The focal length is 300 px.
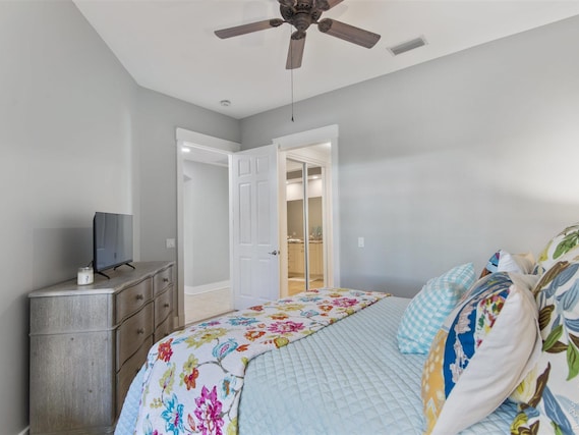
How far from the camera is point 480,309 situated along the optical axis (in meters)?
0.82

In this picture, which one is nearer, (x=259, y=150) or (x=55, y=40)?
(x=55, y=40)

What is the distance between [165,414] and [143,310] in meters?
1.27

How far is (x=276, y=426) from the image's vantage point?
991 mm

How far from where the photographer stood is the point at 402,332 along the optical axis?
4.24 ft

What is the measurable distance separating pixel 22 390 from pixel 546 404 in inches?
96.1

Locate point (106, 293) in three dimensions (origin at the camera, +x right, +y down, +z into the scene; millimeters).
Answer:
(-1088, 454, 1843)

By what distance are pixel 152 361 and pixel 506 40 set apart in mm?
3497

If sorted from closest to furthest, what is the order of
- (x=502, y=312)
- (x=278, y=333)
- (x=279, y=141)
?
(x=502, y=312), (x=278, y=333), (x=279, y=141)

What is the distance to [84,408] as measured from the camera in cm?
179

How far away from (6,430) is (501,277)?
8.11 ft

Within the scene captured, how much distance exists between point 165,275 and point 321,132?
237 centimetres

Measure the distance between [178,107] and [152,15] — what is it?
1.61 m

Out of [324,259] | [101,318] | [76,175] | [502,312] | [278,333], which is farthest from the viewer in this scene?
[324,259]

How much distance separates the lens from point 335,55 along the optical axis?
287 centimetres

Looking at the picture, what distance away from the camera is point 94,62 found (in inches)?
100

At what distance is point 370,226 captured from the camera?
3.31 m

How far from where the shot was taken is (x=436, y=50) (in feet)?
9.08

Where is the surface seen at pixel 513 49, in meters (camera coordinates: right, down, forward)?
(1.92, -1.44, 2.52)

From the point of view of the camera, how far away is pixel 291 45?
7.05 feet

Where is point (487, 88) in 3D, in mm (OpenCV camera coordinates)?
(1776, -1156, 2640)

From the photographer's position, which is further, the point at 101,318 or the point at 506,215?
the point at 506,215

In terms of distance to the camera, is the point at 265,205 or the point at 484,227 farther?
the point at 265,205
